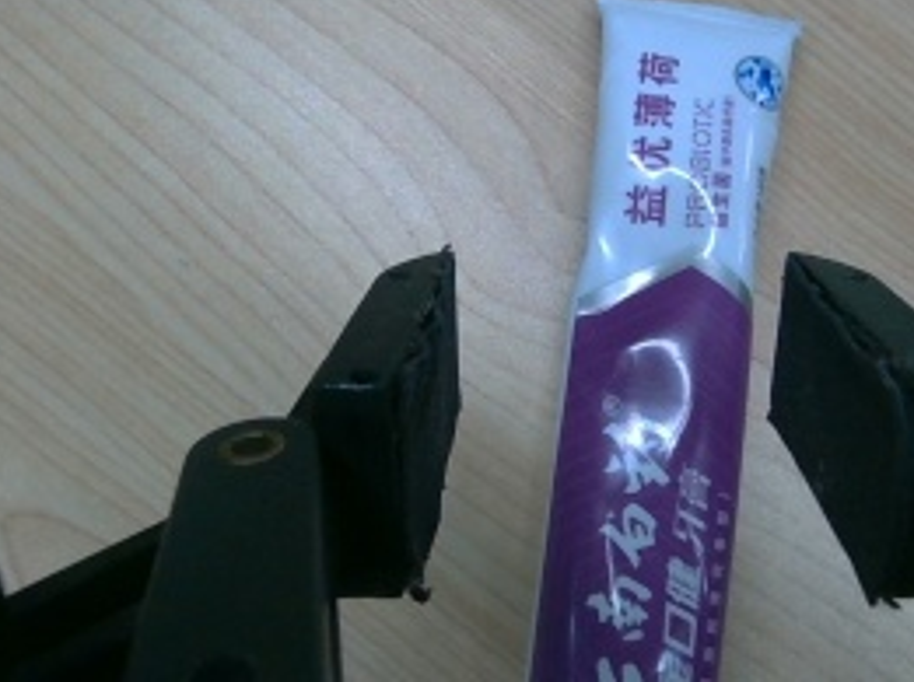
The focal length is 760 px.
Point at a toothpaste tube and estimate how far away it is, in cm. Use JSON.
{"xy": [635, 568], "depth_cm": 12.7}
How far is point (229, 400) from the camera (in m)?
0.15
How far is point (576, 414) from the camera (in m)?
0.14
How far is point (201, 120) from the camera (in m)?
0.17
